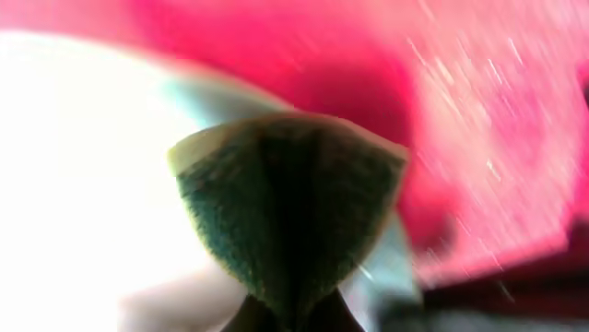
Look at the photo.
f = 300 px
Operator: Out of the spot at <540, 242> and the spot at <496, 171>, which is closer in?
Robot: spot at <496, 171>
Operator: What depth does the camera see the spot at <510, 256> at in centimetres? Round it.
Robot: 17
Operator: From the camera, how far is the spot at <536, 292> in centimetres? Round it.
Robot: 10
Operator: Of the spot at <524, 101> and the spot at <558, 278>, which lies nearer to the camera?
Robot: spot at <558, 278>
